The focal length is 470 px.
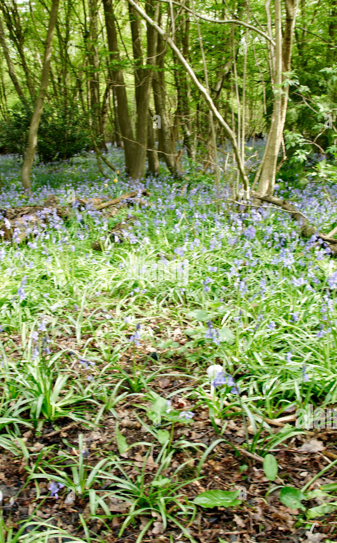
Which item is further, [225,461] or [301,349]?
[301,349]

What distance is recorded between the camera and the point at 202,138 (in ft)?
31.0

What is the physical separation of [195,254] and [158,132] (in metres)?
6.07

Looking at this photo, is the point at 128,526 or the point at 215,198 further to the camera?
the point at 215,198

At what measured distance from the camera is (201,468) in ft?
7.52

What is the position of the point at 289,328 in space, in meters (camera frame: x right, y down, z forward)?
(0.82, 0.39, 3.16)

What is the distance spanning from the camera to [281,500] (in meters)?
2.05

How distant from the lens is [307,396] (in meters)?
2.50

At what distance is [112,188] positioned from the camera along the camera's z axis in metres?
7.83

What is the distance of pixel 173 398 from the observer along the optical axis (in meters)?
2.77

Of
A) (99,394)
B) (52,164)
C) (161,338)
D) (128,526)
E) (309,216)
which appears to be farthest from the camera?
(52,164)

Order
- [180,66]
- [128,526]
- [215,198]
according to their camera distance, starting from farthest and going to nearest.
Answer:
[180,66], [215,198], [128,526]

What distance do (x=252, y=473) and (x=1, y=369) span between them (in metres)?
1.59

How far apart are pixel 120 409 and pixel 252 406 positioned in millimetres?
778

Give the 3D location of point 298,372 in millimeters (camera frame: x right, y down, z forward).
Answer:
(748, 586, 2672)

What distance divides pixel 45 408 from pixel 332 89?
6504 millimetres

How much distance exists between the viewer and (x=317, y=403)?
2.60 metres

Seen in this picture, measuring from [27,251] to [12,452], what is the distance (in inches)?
107

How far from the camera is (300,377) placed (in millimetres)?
2621

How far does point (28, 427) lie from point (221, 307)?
1.58 m

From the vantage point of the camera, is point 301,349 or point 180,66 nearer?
point 301,349

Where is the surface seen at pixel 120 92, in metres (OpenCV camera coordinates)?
(-0.89, -3.33, 8.87)

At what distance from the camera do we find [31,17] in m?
16.2
